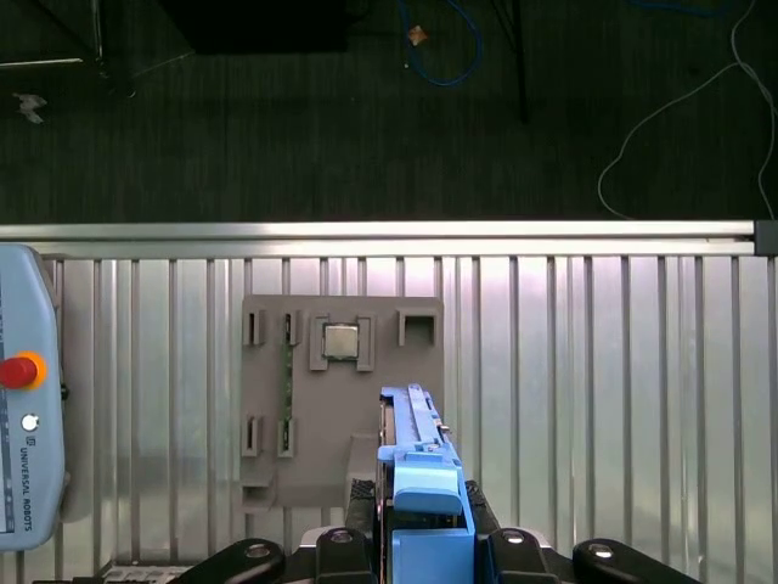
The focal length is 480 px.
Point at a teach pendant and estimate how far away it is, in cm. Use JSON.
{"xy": [26, 413], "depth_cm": 45.4}
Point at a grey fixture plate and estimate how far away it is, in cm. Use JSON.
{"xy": [340, 400], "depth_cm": 48.9}
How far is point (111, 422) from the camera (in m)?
0.497
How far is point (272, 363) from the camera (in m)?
0.490
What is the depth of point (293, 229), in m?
0.502
